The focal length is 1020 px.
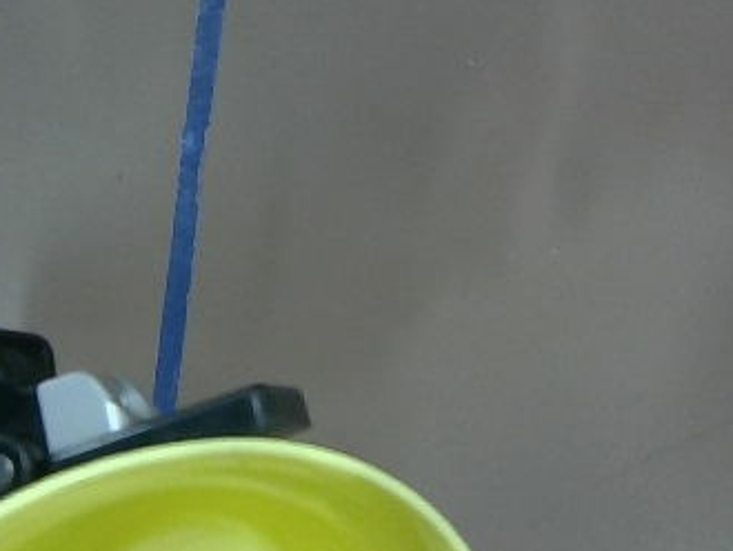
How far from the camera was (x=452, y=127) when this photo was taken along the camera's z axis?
29.1 cm

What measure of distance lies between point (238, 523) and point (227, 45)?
18.1 cm

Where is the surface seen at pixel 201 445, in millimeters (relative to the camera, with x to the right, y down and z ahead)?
(-24, 24, 151)

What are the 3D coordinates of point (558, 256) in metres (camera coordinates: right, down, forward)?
(0.054, -0.005, 0.287)

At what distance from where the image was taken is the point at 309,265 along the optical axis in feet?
1.07

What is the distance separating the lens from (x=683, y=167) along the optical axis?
0.867ft

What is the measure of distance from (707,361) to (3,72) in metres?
0.26

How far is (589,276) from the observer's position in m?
0.28

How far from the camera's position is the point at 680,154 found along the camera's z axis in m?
0.26

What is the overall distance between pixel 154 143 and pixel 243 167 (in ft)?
0.12

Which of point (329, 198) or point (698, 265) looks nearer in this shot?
point (698, 265)

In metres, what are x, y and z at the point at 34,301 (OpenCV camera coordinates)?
(-0.125, 0.009, 0.388)

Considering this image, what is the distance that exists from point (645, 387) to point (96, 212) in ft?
0.64

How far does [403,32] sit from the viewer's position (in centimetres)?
29.0

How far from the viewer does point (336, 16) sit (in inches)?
11.79

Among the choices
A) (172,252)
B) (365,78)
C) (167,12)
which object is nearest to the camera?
(365,78)

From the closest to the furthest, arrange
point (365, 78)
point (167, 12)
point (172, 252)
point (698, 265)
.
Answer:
point (698, 265) → point (365, 78) → point (167, 12) → point (172, 252)

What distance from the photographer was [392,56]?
0.965 ft

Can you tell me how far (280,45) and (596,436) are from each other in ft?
0.49

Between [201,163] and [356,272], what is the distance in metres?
0.07

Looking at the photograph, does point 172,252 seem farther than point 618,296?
Yes

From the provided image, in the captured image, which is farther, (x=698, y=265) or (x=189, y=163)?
(x=189, y=163)

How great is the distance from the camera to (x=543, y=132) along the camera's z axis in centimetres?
27.9
